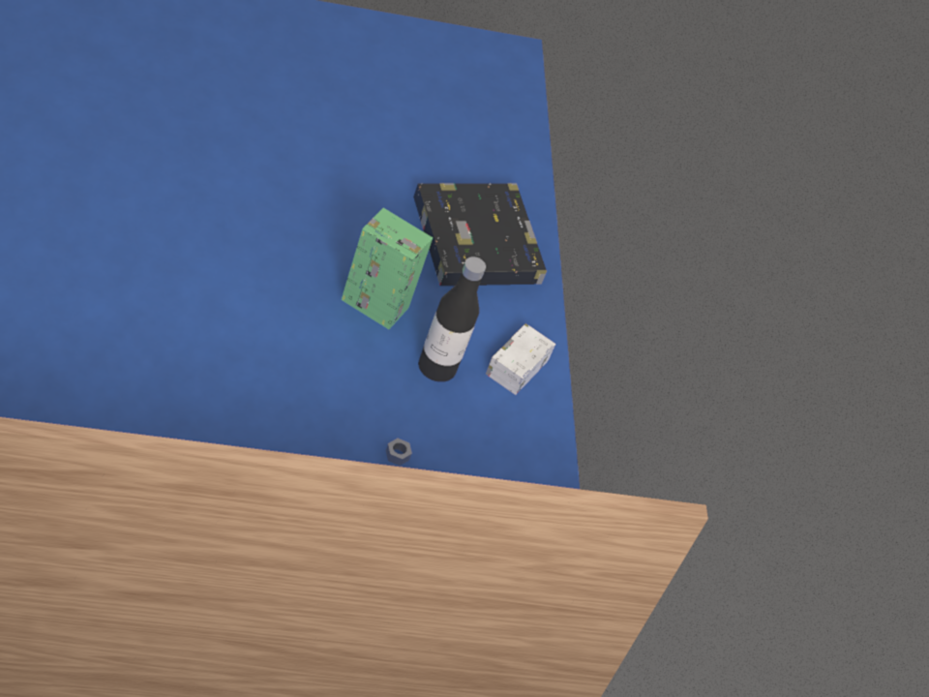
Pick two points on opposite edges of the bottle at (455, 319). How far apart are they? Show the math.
True size ~ 5.9 cm
Opposite edges: (435, 312), (474, 326)
Apparent size = sqrt((474 - 435)**2 + (326 - 312)**2) = 41 px
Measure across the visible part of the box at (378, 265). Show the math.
True size ~ 9.9 cm
Opposite edges: (354, 257), (418, 279)
Apparent size = sqrt((418 - 354)**2 + (279 - 257)**2) = 68 px
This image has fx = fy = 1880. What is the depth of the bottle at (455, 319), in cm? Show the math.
Distance = focal length * true size / apparent size = 1880 * 5.9 / 41 = 270.5 cm
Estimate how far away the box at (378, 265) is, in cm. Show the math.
Distance = focal length * true size / apparent size = 1880 * 9.9 / 68 = 273.7 cm
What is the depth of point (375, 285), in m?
2.817
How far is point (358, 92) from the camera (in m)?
3.187
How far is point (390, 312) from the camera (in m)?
2.837
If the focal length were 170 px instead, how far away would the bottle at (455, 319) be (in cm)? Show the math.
Distance = focal length * true size / apparent size = 170 * 5.9 / 41 = 24.5 cm
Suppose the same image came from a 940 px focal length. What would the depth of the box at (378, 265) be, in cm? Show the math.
Distance = focal length * true size / apparent size = 940 * 9.9 / 68 = 136.9 cm
